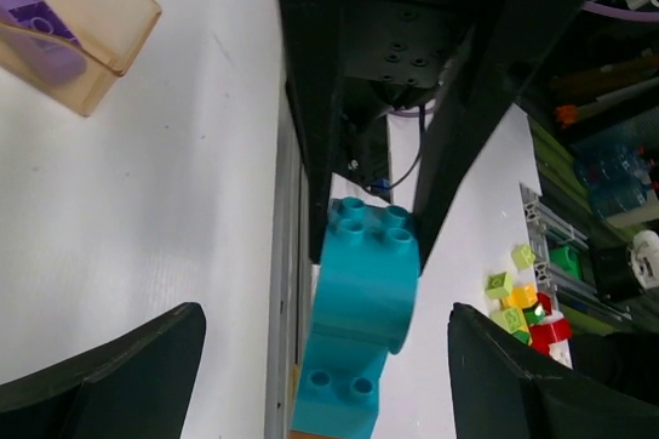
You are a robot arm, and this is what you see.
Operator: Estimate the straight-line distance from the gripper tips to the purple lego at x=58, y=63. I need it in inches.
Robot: roughly 11.3 inches
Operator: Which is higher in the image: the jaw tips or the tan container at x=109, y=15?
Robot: the tan container at x=109, y=15
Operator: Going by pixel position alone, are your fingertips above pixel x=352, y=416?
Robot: yes
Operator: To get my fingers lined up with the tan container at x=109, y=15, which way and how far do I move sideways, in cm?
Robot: left: 16.3 centimetres
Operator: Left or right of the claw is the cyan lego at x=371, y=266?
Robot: right
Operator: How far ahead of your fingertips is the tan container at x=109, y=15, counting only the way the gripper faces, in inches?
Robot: roughly 11.2 inches
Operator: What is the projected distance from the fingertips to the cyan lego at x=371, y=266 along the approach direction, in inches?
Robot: roughly 0.7 inches
